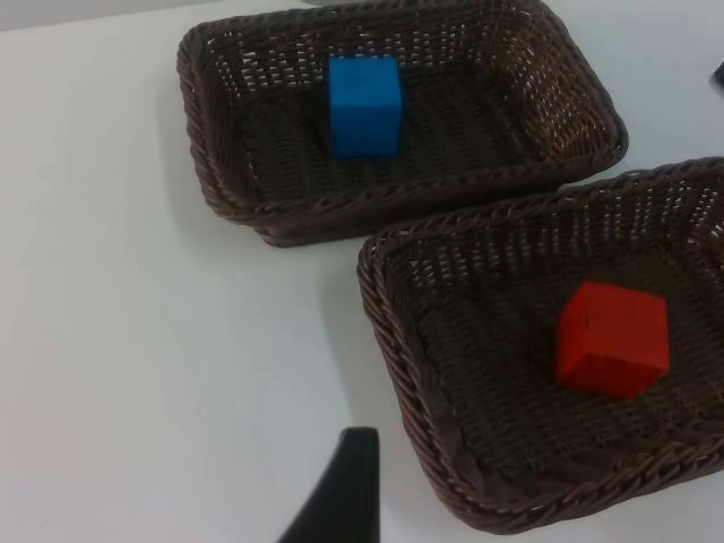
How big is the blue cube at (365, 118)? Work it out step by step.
Actual size ≈ 6.9 cm
Edge pixels: (365, 58), (365, 156)
Size in pixels = 156 − 58 = 98 px
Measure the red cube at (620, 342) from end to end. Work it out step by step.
Actual size ≈ 6.7 cm
Edge pixels: (557, 329), (668, 353)
Size in pixels = √((668 − 557)² + (353 − 329)²) = 114 px
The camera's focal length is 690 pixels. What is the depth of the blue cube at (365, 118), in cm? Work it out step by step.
Distance = focal length × actual size ÷ size in pixels = 690 × 6.9 ÷ 98 = 48.6 cm
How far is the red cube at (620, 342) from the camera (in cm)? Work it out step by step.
Distance = focal length × actual size ÷ size in pixels = 690 × 6.7 ÷ 114 = 40.6 cm
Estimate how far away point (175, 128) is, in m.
0.550
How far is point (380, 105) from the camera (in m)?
0.480
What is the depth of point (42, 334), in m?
0.447
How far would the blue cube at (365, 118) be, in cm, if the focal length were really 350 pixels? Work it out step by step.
Distance = focal length × actual size ÷ size in pixels = 350 × 6.9 ÷ 98 = 24.6 cm
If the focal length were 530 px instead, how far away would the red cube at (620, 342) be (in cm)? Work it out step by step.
Distance = focal length × actual size ÷ size in pixels = 530 × 6.7 ÷ 114 = 31.1 cm
